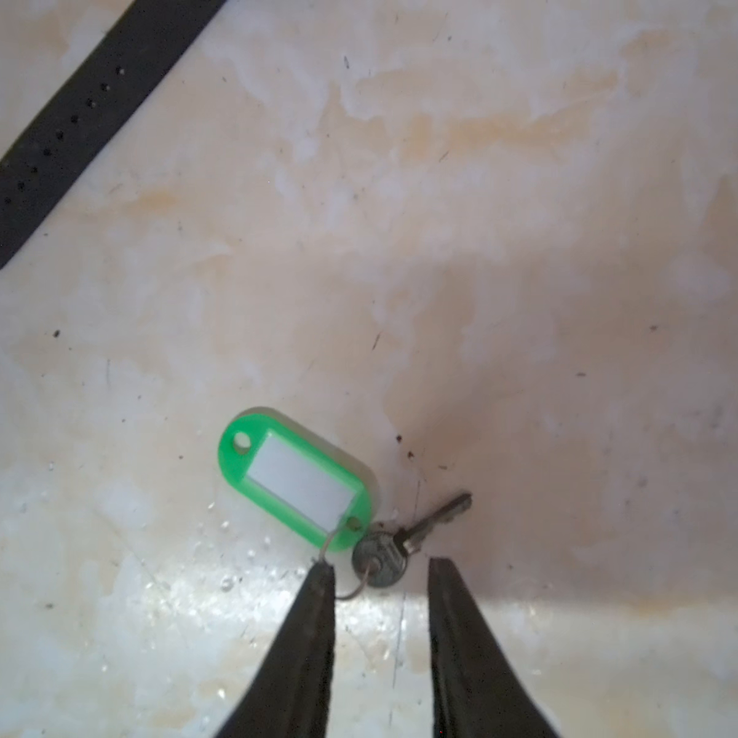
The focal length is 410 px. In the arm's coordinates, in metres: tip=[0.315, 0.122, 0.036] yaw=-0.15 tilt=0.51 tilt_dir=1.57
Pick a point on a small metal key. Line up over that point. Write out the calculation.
Small metal key: pixel (383, 549)
Where the gripper would land: (382, 552)
Error right in the picture ≈ 0.000 m
Error up in the picture ≈ 0.001 m
Picture right, in the arm's axes = (cos(yaw), sin(yaw)) = (cos(-0.15), sin(-0.15)) = (0.989, -0.149)
Picture up, in the arm's axes = (-sin(yaw), cos(yaw)) = (0.149, 0.989)
Move = error right × picture right + error up × picture up = 0.000 × (0.989, -0.149) + 0.001 × (0.149, 0.989) = (0.000, 0.001) m
New position = tip + move = (0.315, 0.122) + (0.000, 0.001) = (0.315, 0.123) m
Distance to move = √(0.000² + 0.001²) = 0.001 m
Already lined up (within 0.02 m)? 0.001 < 0.02, so yes
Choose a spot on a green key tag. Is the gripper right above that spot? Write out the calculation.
Green key tag: pixel (313, 495)
Where the gripper would land: (382, 552)
Error right in the picture ≈ -0.020 m
Error up in the picture ≈ 0.014 m
Picture right, in the arm's axes = (cos(yaw), sin(yaw)) = (cos(-0.15), sin(-0.15)) = (0.989, -0.149)
Picture up, in the arm's axes = (-sin(yaw), cos(yaw)) = (0.149, 0.989)
Move = error right × picture right + error up × picture up = -0.020 × (0.989, -0.149) + 0.014 × (0.149, 0.989) = (-0.018, 0.017) m
New position = tip + move = (0.315, 0.122) + (-0.018, 0.017) = (0.297, 0.139) m
Distance to move = √((-0.018)² + 0.017²) = 0.025 m
Lined up (within 0.02 m)? 0.025 ≥ 0.02, so no
